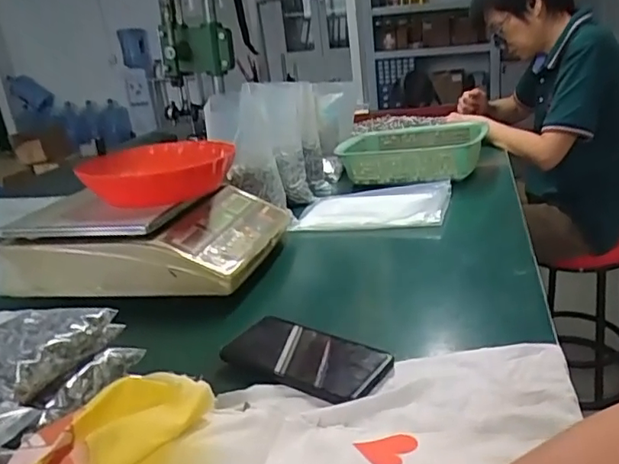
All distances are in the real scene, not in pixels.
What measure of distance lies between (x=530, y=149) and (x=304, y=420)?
0.999 m

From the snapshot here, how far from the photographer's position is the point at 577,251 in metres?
1.383

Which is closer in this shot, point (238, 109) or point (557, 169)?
point (238, 109)

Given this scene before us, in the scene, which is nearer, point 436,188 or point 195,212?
point 195,212

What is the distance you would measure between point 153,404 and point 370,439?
168 millimetres

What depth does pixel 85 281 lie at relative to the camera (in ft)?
2.437

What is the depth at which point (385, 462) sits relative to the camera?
0.409m

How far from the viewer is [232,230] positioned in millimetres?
797

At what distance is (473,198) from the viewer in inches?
40.32

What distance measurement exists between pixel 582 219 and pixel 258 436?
3.911ft

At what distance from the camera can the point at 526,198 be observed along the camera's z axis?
4.759 ft

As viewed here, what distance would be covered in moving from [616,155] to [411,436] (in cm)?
111.7

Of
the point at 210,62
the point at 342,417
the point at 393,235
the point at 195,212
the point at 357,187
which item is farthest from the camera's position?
the point at 210,62

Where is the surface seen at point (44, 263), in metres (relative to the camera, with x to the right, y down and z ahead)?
(-0.325, 0.040, 0.741)

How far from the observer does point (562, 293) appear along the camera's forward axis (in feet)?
5.832

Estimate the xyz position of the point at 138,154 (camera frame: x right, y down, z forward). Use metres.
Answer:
(-0.252, -0.114, 0.888)

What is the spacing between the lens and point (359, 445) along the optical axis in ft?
1.405

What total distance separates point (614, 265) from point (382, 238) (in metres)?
0.829

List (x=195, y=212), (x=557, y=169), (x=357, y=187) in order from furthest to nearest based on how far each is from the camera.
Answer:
(x=557, y=169) > (x=357, y=187) > (x=195, y=212)

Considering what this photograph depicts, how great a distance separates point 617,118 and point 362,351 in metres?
1.028

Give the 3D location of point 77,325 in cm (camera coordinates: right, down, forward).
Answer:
(-19.0, 7.7, 48.8)

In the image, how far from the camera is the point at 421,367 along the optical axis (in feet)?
1.687

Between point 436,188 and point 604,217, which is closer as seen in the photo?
point 436,188
